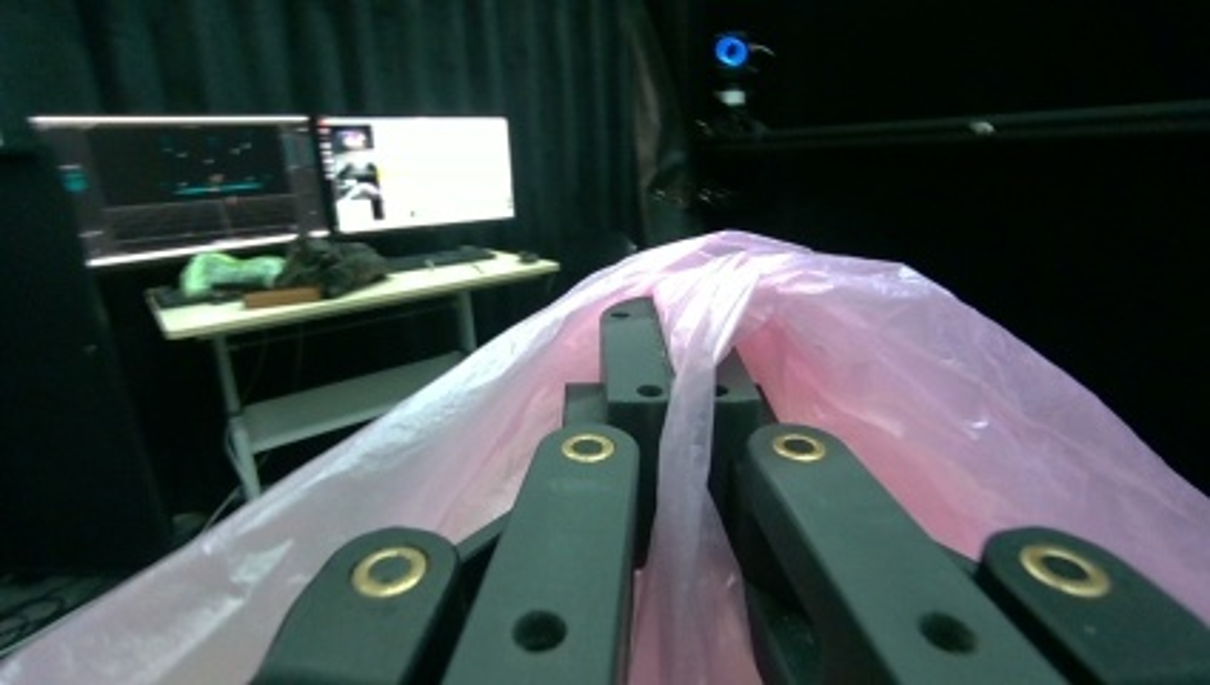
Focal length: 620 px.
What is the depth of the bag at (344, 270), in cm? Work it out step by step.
Actual size ≈ 23.3 cm
Edges: (286, 263), (382, 275)
Size in pixels = √((382 − 286)² + (275 − 263)²) = 97 px
Depth = focal length × actual size ÷ size in pixels = 620 × 23.3 ÷ 97 = 148.9 cm
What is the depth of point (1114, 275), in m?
0.900
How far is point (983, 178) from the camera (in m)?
1.015
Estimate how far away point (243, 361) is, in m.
1.873
